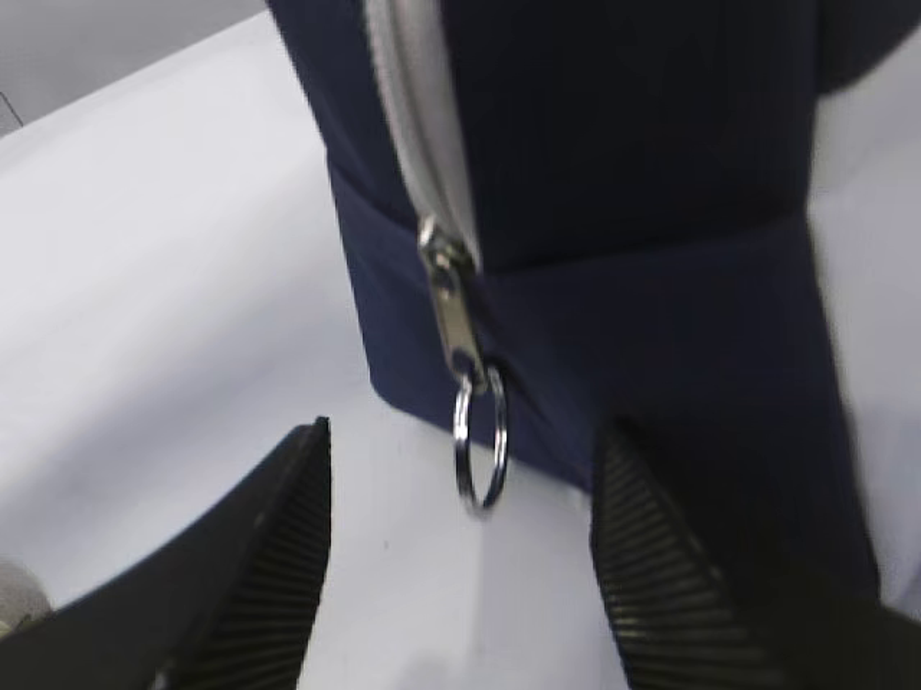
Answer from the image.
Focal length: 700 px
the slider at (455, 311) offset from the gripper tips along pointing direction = 1.7 cm
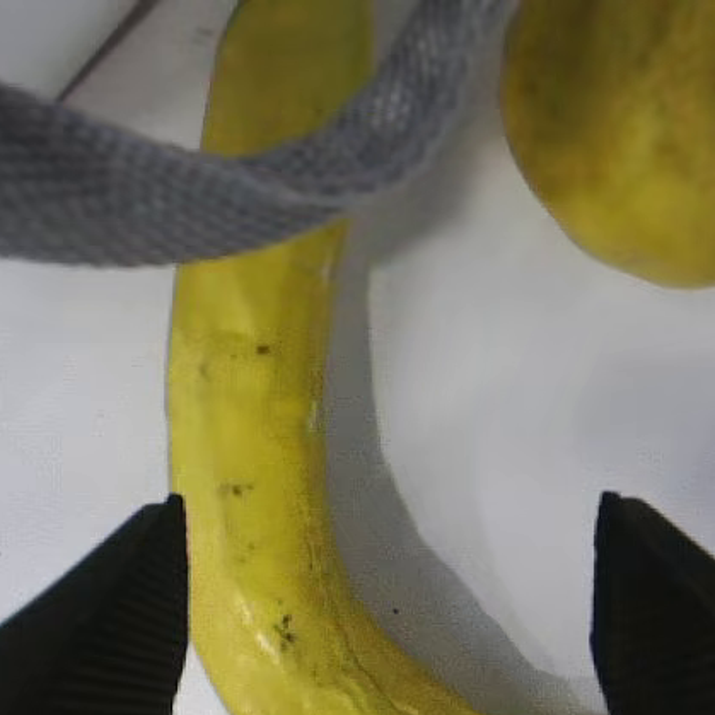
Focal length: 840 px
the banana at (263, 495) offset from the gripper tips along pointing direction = 5.6 cm
